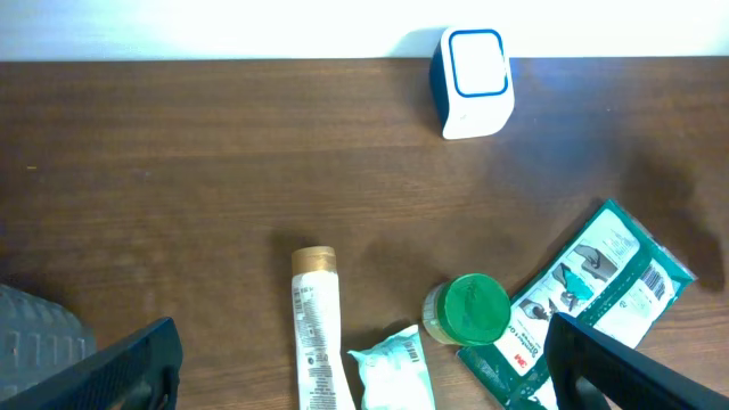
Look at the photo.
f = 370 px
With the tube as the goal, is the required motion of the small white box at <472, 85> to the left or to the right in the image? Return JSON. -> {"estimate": "left"}
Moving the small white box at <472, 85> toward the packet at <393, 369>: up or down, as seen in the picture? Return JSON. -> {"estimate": "down"}
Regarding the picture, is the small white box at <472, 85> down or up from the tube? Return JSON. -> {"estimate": "up"}
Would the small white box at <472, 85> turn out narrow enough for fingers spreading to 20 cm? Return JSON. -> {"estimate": true}
